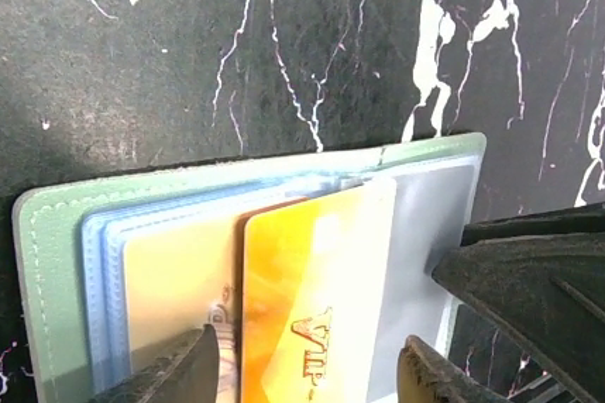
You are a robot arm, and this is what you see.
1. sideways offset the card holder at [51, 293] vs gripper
5.1 centimetres left, more or less.
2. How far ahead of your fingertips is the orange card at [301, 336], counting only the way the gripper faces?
It's 1.4 centimetres.
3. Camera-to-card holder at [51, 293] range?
Somewhere near 12.6 centimetres.
